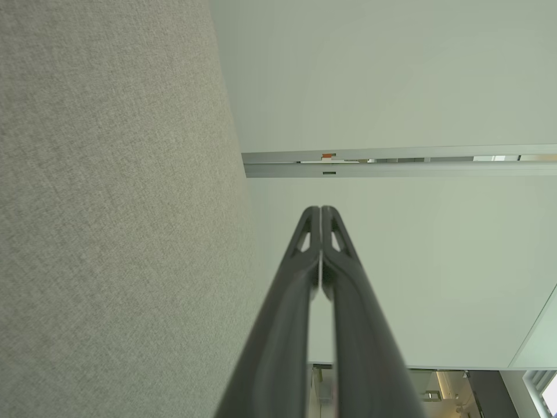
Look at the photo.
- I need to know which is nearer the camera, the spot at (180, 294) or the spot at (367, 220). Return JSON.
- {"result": "spot at (180, 294)"}
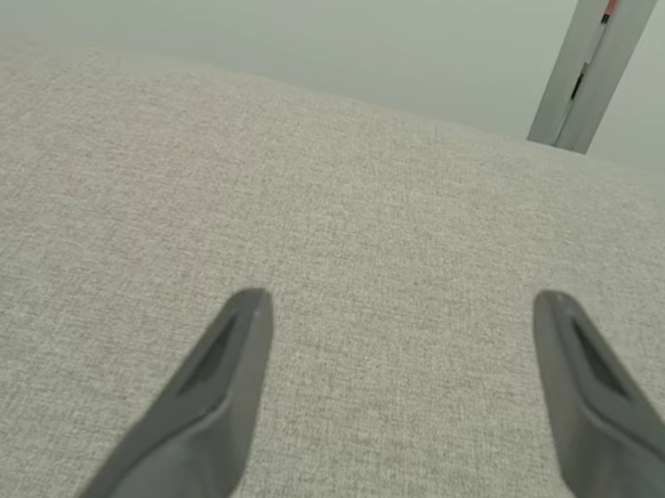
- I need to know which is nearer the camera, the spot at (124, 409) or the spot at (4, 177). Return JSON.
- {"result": "spot at (124, 409)"}
